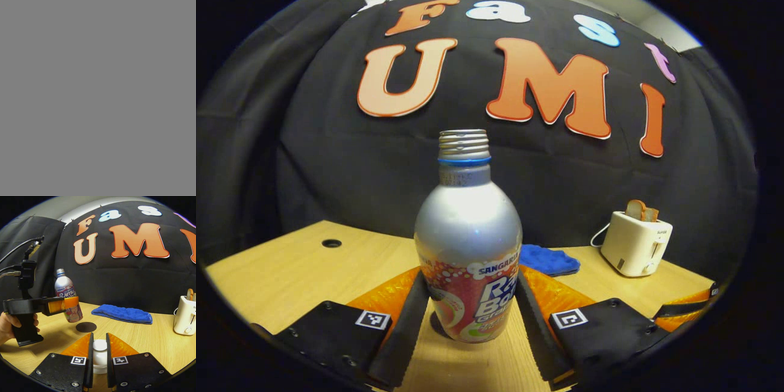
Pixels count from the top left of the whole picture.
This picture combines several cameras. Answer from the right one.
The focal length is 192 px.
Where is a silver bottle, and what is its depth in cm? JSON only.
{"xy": [467, 234], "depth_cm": 8.4}
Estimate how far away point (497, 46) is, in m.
0.41
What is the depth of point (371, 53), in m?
0.45
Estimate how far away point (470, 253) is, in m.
0.08
